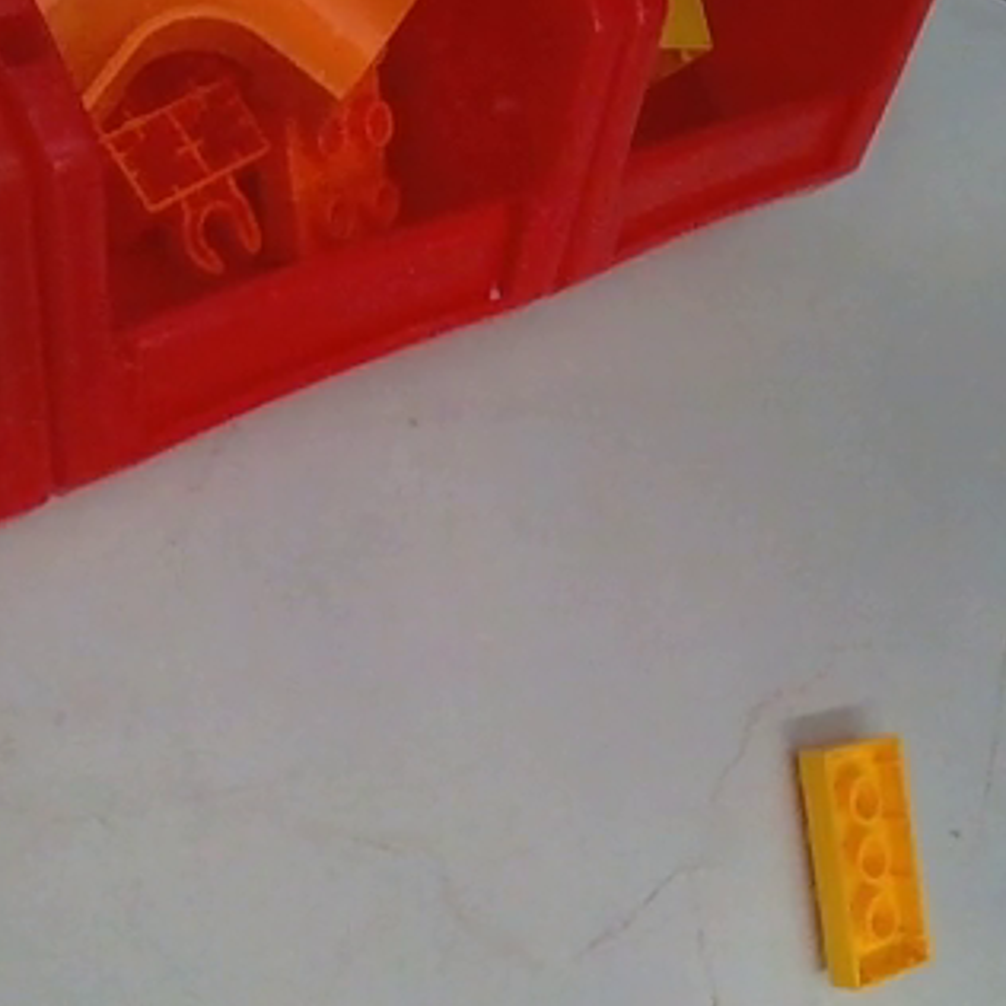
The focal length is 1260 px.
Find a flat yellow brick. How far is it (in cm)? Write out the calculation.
Position in the image: (864, 857)
Edge pixels: (847, 739), (881, 982)
Apparent size = √((881 − 847)² + (982 − 739)²) = 245 px
True size ≈ 6.5 cm
Depth = focal length × true size / apparent size = 1260 × 6.5 / 245 = 33.4 cm
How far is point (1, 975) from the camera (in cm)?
22.8
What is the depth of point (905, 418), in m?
0.39
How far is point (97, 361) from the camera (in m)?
0.20
